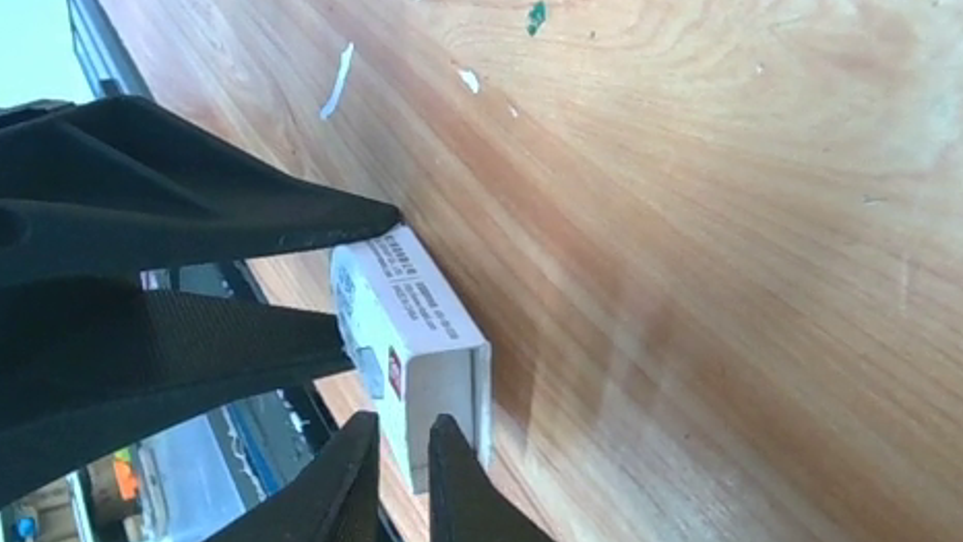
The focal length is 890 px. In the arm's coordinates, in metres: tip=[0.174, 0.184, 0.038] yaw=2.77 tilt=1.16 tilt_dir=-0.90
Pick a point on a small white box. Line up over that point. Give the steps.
Small white box: pixel (412, 336)
Where the gripper would land: (546, 397)
Error right in the image ≈ -0.016 m
Error up in the image ≈ 0.010 m
Image right, in the arm's axes = (cos(yaw), sin(yaw)) = (cos(2.77), sin(2.77)) = (-0.932, 0.363)
Image up, in the arm's axes = (-sin(yaw), cos(yaw)) = (-0.363, -0.932)
Move = error right × image right + error up × image up = -0.016 × (-0.932, 0.363) + 0.010 × (-0.363, -0.932) = (0.011, -0.015) m
New position = tip + move = (0.174, 0.184) + (0.011, -0.015) = (0.185, 0.169) m
Distance to move = √(0.011² + (-0.015)²) = 0.019 m
Already lined up (within 0.02 m)? 0.019 < 0.02, so yes
